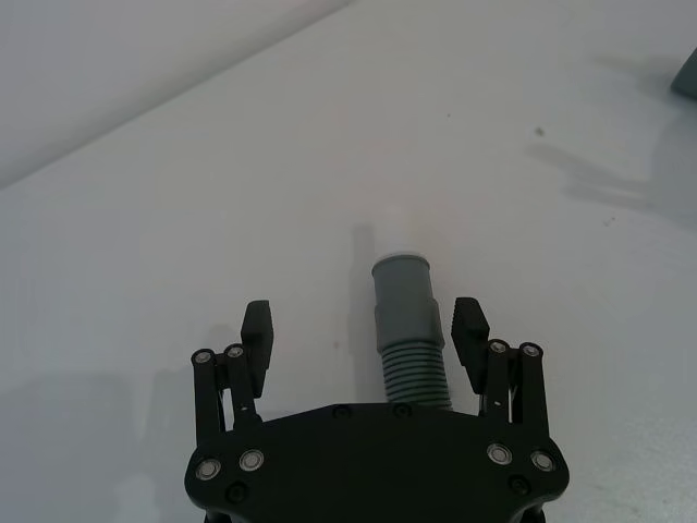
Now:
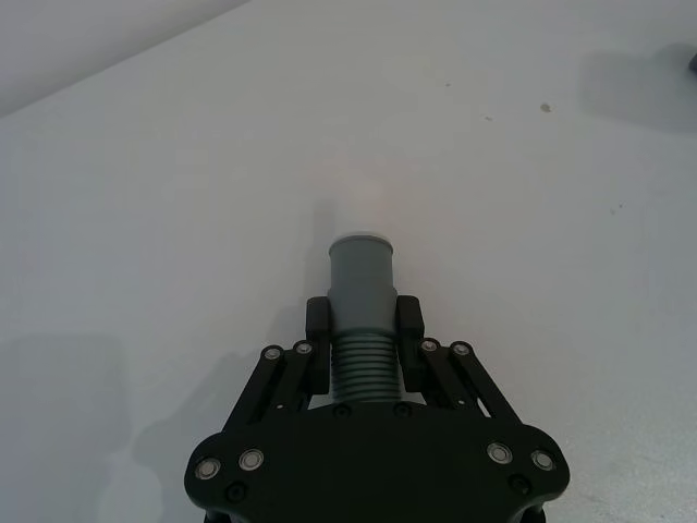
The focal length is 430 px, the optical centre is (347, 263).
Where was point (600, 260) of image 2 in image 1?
[597, 270]
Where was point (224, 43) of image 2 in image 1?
[245, 89]
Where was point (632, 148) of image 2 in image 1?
[621, 165]
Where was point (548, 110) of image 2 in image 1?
[541, 134]
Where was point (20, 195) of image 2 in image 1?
[73, 234]
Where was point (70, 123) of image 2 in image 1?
[112, 169]
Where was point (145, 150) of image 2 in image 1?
[179, 189]
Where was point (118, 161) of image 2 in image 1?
[156, 200]
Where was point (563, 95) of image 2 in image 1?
[555, 120]
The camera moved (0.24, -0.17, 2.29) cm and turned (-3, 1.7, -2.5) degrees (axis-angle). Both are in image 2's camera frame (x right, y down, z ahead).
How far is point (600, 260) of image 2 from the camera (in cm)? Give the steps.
Match in image 1: (597, 270)
Lens distortion: small
With the camera's turn undone = (597, 270) rotated by (3, -1.7, 2.5) degrees = (580, 258)
Disparity in x = 580 − 600 = -20 px
Pixels from centre = 580 − 347 = 233 px
Depth = (focal length × move right − pixels from centre × move ahead) ÷ disparity = (430 × 0.24 − 233 × 2.29) ÷ (-20) = (103.2 − 533.57) ÷ (-20) = -430.37 ÷ (-20) = 21.5 cm
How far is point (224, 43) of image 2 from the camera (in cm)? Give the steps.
Match in image 1: (245, 89)
Lens distortion: small
With the camera's turn undone = (245, 89) rotated by (3, -1.7, 2.5) degrees = (237, 56)
Disparity in x = 237 − 224 = 13 px
Pixels from centre = 237 − 347 = -110 px
Depth = (focal length × move right − pixels from centre × move ahead) ÷ disparity = (430 × 0.24 − (-110) × 2.29) ÷ 13 = (103.2 − (-251.9)) ÷ 13 = 355.1 ÷ 13 = 27.3 cm
